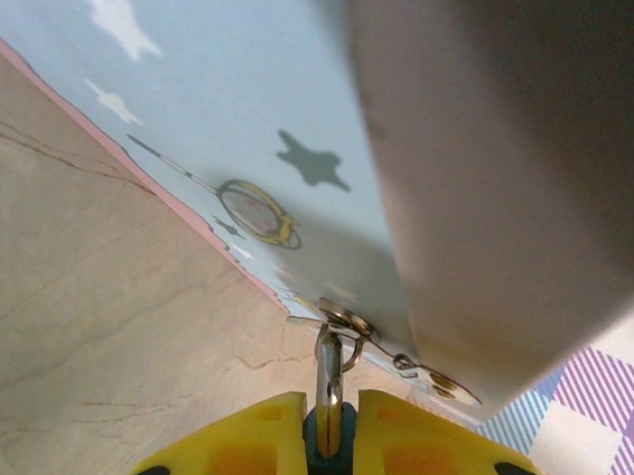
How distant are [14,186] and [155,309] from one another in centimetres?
4.4

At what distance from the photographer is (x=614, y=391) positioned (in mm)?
558

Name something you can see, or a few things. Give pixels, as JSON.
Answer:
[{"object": "light-blue tin", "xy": [197, 91]}]

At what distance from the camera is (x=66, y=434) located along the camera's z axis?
0.306ft

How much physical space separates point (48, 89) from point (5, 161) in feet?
0.04

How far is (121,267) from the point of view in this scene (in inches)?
3.48

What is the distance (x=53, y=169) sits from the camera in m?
0.07

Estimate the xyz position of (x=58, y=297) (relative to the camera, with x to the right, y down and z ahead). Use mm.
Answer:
(-46, 11, 79)

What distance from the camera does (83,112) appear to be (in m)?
0.07

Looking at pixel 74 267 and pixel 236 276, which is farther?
pixel 236 276

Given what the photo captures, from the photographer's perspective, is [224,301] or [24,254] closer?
[24,254]

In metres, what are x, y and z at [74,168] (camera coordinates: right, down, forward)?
(-0.039, -0.011, 0.072)

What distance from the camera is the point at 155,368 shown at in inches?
4.32

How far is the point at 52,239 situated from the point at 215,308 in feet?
0.18

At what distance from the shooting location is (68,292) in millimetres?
80

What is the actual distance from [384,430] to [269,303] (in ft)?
0.27

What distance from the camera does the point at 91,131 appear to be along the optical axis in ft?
0.23

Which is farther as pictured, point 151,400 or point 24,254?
point 151,400
